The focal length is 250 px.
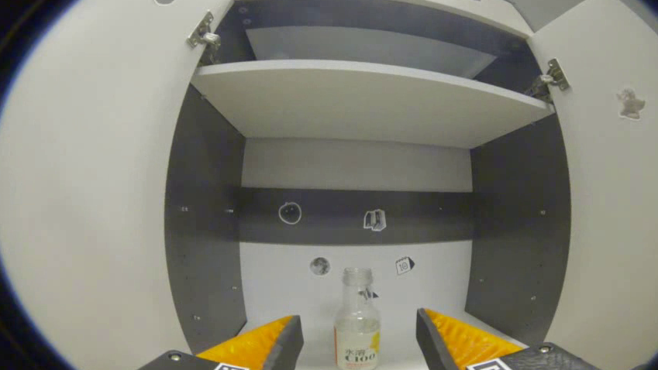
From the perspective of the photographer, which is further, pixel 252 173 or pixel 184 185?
pixel 252 173

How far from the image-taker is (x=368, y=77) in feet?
0.889

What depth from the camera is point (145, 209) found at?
0.174 meters

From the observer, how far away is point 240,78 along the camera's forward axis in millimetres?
268

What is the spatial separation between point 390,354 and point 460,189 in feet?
1.420

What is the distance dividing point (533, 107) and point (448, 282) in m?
0.453

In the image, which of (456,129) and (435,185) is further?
(435,185)

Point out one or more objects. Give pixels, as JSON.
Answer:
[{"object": "clear bottle", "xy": [357, 325]}]

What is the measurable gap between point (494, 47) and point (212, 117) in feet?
1.755

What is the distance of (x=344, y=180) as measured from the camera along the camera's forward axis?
1.635ft

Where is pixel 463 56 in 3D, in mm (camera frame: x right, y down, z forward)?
(271, -313, 396)

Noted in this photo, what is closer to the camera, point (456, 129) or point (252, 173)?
point (456, 129)

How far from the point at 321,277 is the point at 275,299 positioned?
0.112m

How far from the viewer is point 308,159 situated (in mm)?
501

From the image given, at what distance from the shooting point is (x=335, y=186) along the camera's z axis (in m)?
0.495

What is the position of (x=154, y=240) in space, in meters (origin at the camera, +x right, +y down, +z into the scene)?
(-0.165, 0.056, 0.184)

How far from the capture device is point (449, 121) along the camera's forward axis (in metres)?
0.382

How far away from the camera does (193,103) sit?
269 mm
